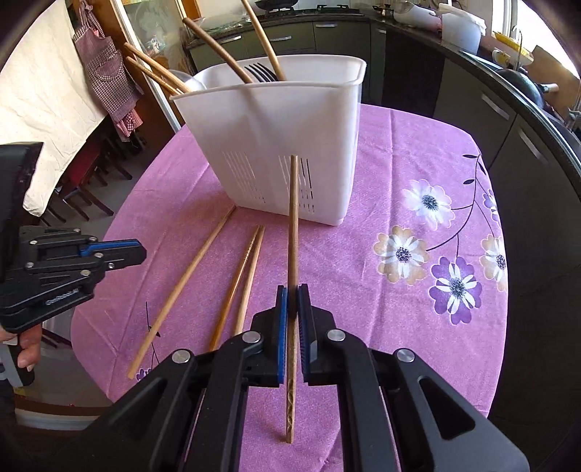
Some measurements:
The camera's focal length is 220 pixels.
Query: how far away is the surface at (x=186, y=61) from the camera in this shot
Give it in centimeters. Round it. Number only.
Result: 108
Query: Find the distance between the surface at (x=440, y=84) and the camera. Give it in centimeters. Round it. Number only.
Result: 58
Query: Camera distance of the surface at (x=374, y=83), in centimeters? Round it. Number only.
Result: 129
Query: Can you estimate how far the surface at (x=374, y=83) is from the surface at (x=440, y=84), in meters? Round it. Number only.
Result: 0.90
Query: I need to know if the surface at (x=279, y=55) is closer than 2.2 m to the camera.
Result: yes
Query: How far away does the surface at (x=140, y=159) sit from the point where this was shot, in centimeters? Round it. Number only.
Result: 172
